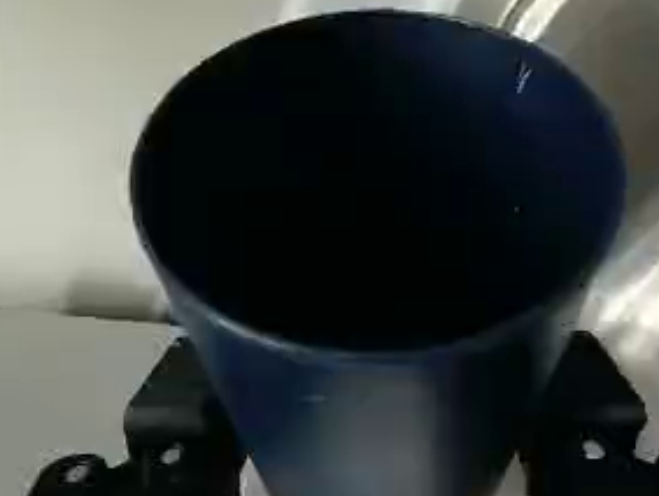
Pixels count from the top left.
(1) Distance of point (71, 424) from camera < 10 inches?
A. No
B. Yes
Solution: A
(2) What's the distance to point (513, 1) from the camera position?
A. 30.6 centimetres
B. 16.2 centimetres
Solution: A
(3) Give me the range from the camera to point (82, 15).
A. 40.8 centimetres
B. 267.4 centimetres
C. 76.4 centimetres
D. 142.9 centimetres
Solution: A
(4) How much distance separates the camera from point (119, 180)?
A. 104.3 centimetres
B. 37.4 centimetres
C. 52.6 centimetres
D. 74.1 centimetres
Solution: C
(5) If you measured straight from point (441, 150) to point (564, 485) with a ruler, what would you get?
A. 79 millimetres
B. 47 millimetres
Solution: A
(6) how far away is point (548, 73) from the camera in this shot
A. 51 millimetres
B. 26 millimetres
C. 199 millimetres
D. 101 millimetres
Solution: D
